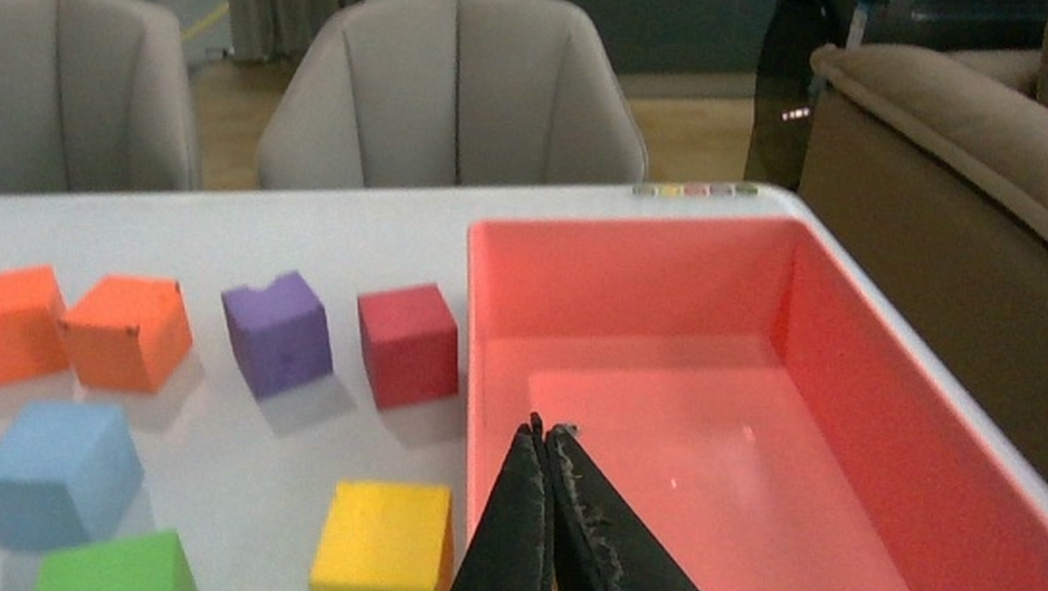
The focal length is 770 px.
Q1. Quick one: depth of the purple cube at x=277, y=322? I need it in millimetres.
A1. roughly 530 millimetres

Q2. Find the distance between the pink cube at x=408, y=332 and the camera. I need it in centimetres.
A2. roughly 51.7 centimetres

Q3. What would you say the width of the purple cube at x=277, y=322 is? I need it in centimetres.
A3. roughly 6.9 centimetres

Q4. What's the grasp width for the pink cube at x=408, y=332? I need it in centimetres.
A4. roughly 6.2 centimetres

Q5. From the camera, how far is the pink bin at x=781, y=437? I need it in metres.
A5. roughly 0.510 metres

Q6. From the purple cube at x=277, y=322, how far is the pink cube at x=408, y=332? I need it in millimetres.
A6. roughly 92 millimetres

